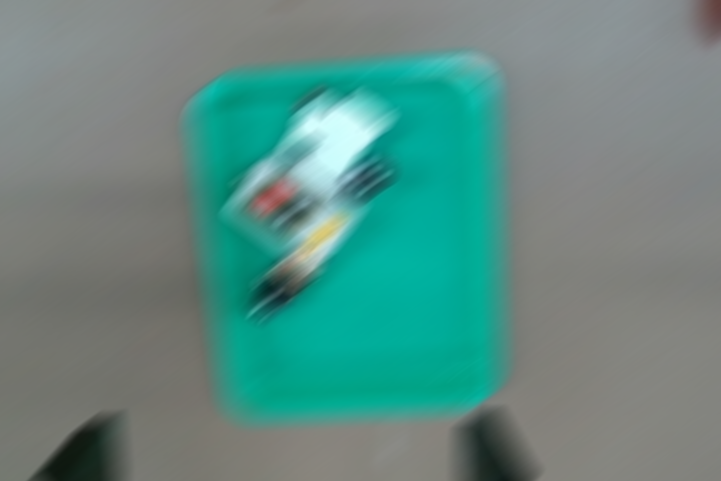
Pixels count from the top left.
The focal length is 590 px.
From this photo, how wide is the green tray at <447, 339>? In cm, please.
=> 26.2cm.
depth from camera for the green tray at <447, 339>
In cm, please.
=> 58.0cm.
